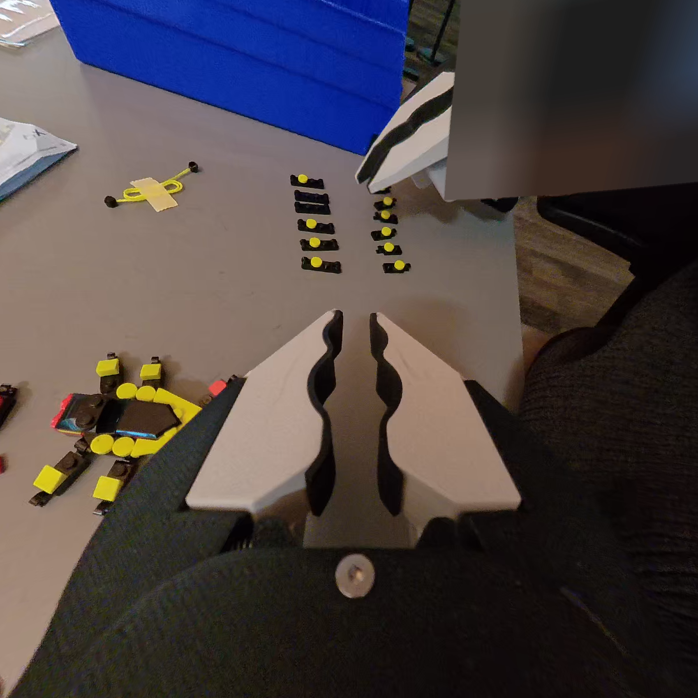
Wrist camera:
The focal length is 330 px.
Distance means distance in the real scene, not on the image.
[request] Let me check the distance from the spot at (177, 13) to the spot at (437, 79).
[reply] 0.204 m
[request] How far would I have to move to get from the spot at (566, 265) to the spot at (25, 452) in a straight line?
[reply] 1.895 m
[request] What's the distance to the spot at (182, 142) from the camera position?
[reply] 0.281 m
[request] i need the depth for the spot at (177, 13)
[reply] 0.257 m
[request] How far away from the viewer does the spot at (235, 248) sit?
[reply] 0.237 m
